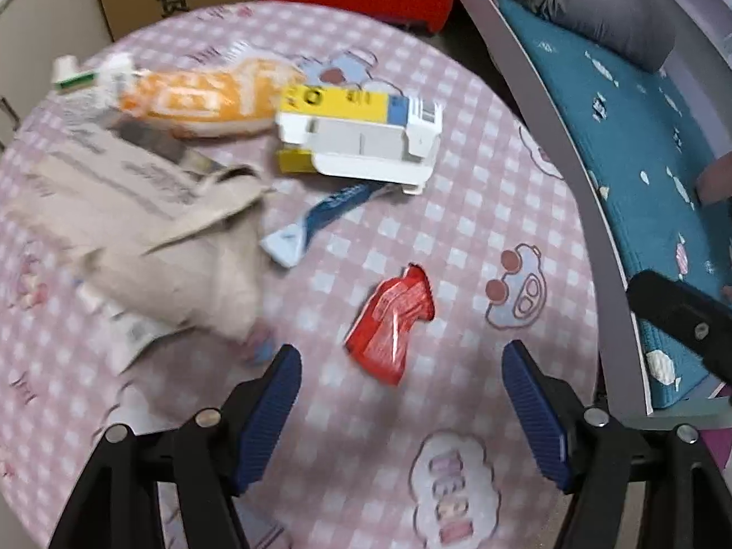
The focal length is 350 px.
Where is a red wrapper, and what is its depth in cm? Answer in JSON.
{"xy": [392, 320], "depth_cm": 18.1}
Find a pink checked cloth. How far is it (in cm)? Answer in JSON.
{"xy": [454, 177], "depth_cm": 24.0}
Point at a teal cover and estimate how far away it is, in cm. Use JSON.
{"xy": [638, 138], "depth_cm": 84.9}
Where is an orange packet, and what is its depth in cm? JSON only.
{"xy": [202, 102], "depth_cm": 16.8}
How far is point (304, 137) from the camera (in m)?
0.170
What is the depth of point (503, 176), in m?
0.253
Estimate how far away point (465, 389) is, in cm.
19.7
